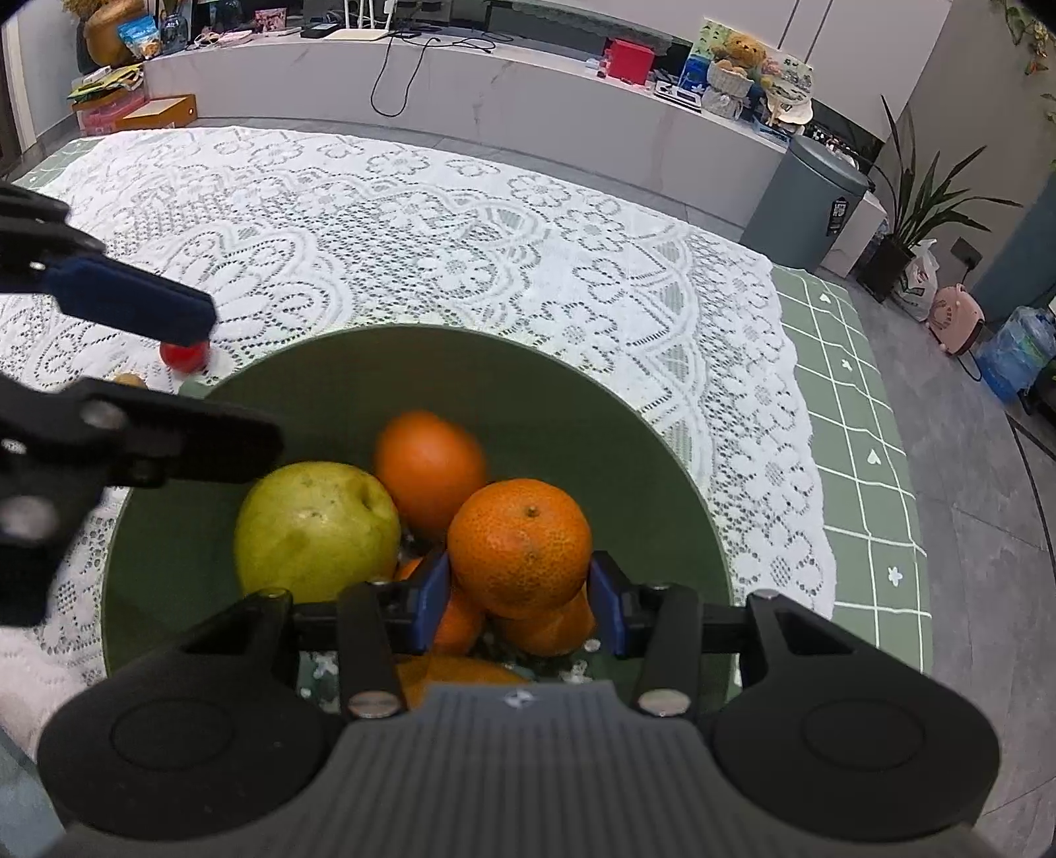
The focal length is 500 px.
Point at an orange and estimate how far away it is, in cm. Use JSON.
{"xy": [519, 540], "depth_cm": 13.4}
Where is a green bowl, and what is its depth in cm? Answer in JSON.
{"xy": [540, 418], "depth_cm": 19.3}
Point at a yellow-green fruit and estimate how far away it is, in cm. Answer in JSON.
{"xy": [317, 528], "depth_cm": 15.3}
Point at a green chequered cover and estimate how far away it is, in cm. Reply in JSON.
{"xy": [856, 445], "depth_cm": 31.4}
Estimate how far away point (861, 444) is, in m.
0.316
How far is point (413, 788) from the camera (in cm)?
3.9
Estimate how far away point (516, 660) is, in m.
0.191
